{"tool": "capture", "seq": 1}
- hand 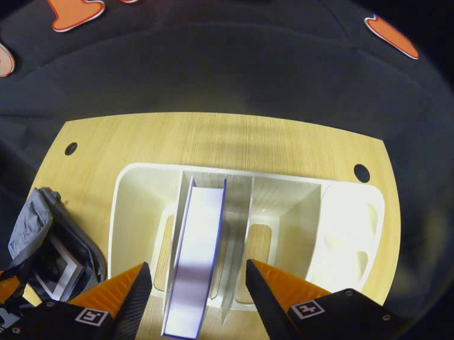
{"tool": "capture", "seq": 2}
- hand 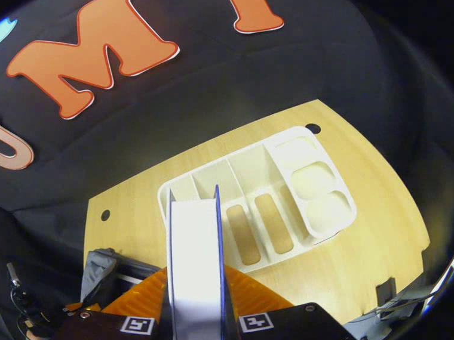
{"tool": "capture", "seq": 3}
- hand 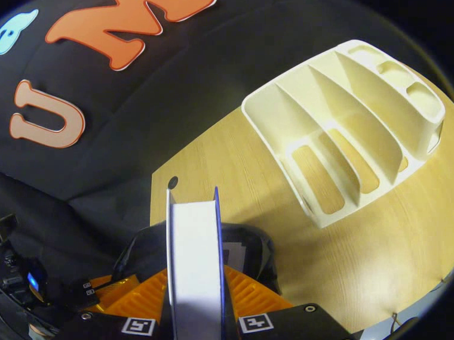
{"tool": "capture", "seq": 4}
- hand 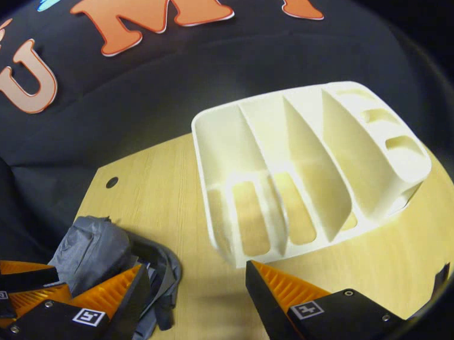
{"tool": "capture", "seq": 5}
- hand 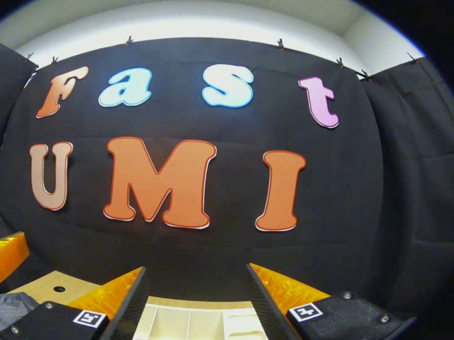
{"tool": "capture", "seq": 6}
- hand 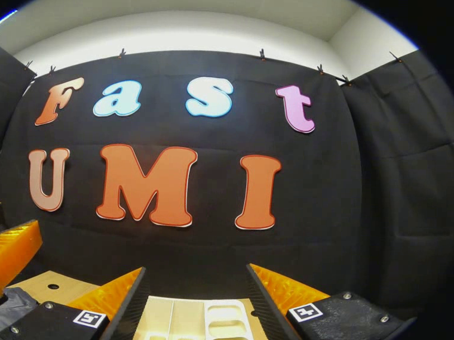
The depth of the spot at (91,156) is 593 mm.
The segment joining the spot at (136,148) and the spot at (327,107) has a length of 927 mm.
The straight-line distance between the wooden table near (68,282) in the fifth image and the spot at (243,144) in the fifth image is 971 mm.
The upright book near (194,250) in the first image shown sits 115 mm from the camera.
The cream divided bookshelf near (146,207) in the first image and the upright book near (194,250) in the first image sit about 197 mm from each other.
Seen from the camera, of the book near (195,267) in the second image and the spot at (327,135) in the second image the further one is the spot at (327,135) in the second image.
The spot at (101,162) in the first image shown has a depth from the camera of 426 mm.
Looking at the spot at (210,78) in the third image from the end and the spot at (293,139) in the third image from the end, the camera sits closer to the spot at (293,139) in the third image from the end.
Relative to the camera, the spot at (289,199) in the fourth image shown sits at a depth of 354 mm.
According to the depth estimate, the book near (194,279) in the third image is 99 mm from the camera.
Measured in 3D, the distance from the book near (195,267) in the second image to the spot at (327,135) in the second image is 588 mm.
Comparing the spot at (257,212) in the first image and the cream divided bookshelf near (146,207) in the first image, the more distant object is the spot at (257,212) in the first image.
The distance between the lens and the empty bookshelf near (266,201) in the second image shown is 480 mm.
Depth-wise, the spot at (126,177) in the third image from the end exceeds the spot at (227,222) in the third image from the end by 224 mm.
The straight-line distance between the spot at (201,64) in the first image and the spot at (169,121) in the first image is 217 mm.
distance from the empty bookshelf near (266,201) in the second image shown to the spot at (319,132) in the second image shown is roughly 317 mm
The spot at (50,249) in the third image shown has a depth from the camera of 522 mm.
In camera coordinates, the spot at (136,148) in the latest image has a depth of 629 mm.
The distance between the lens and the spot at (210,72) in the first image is 340 mm.
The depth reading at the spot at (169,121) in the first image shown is 481 mm.
